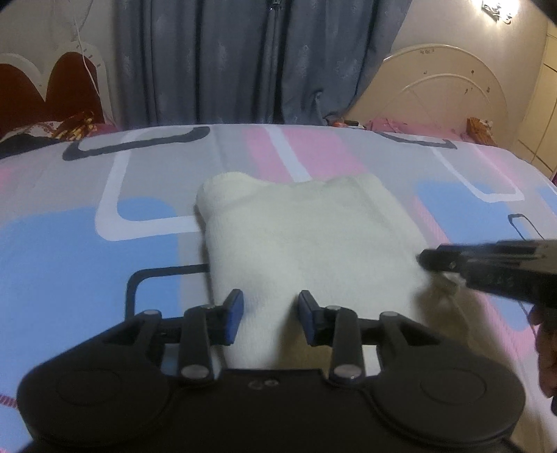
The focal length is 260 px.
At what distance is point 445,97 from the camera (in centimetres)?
117.0

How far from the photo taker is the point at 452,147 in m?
0.414

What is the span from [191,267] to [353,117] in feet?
4.387

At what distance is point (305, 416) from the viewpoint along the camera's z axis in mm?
46

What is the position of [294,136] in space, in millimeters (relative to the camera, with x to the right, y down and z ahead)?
(28, -137, 324)

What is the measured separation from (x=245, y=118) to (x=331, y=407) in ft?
4.106

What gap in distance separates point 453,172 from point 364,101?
1.054m

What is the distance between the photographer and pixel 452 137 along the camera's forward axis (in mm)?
1278

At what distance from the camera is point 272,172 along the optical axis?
0.257 m

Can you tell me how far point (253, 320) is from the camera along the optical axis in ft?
0.422

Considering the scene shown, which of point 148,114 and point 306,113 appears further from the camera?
point 306,113

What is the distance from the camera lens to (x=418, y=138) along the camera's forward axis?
0.403 metres

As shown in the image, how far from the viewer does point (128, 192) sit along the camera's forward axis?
218mm

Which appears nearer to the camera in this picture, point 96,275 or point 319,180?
point 96,275

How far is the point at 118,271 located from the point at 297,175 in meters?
0.189

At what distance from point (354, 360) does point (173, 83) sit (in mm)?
1157

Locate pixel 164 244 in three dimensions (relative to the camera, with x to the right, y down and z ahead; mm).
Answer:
(-82, 4, 181)

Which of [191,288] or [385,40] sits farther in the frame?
[385,40]

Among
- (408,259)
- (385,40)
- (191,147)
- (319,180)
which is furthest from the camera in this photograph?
(385,40)

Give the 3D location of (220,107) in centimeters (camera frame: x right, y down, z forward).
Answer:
(-24.0, -59.9, 104.9)

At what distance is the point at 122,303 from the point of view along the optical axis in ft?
0.472

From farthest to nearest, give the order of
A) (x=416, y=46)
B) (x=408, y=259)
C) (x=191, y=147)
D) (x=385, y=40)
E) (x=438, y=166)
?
1. (x=416, y=46)
2. (x=385, y=40)
3. (x=438, y=166)
4. (x=191, y=147)
5. (x=408, y=259)

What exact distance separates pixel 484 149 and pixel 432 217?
1.608 ft
